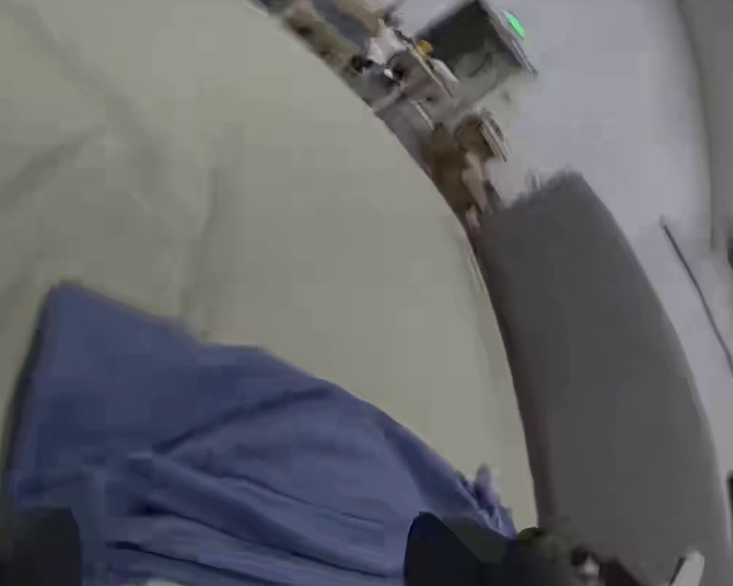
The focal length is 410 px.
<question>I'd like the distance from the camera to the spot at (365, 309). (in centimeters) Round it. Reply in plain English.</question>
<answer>Relative to the camera, the spot at (365, 309) sits at a depth of 50 centimeters.</answer>
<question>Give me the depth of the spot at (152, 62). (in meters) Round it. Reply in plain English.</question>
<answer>The z-distance from the camera to the spot at (152, 62) is 0.35 meters.</answer>
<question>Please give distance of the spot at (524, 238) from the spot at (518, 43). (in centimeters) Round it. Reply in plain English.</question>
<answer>Between the spot at (524, 238) and the spot at (518, 43), the distance is 556 centimeters.</answer>
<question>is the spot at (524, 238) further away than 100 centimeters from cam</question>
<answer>yes</answer>
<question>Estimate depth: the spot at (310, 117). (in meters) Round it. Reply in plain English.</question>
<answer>Measured from the camera, the spot at (310, 117) is 0.67 meters away.</answer>
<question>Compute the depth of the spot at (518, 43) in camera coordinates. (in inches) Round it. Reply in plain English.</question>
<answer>The spot at (518, 43) sits 210 inches from the camera.</answer>
